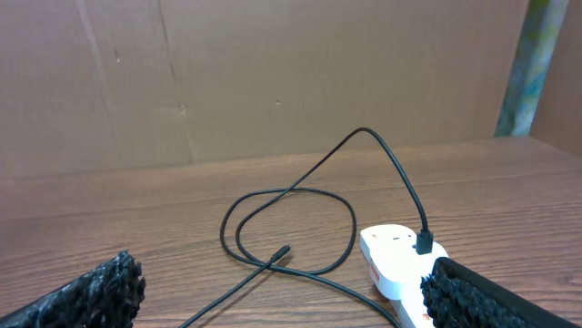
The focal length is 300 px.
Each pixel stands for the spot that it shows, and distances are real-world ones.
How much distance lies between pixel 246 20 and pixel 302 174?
298 mm

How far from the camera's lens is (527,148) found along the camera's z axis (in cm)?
57.9

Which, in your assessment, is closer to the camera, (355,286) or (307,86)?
(355,286)

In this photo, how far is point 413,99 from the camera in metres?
0.606

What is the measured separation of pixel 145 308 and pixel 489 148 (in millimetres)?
654

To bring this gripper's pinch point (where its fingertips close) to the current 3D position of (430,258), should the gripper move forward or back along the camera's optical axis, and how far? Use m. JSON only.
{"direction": "forward", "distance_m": 0.156}

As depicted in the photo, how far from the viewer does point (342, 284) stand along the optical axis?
0.315 m

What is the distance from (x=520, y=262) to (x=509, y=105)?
433mm

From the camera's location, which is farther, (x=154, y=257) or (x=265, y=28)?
(x=265, y=28)

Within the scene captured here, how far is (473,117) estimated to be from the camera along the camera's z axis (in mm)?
626

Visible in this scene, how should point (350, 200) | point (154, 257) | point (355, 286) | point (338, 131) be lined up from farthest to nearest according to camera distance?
point (338, 131), point (350, 200), point (154, 257), point (355, 286)

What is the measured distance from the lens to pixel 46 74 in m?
0.555

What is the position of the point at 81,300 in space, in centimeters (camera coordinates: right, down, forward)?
(-4.8, 3.1, 6.7)

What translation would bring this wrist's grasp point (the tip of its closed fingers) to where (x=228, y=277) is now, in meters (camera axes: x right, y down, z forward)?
(-0.068, 0.096, 0.241)

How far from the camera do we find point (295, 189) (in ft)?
1.646

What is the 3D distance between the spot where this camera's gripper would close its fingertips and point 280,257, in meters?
0.259

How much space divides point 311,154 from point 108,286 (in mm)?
561

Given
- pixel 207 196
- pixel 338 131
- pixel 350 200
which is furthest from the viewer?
pixel 338 131

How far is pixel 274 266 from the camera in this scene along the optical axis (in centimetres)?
33.7

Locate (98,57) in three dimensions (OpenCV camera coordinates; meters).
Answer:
(-0.356, -0.196, 0.548)

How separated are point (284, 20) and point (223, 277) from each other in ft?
1.456

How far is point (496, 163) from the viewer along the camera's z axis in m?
0.531

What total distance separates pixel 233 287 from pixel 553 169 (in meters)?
0.553

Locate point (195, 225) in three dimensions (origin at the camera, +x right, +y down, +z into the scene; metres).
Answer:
(-0.135, 0.091, 0.430)

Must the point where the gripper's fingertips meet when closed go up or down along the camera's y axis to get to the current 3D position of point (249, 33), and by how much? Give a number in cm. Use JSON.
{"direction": "up", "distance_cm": 27.4}

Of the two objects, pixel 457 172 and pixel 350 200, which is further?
pixel 457 172

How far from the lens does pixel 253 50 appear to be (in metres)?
0.555
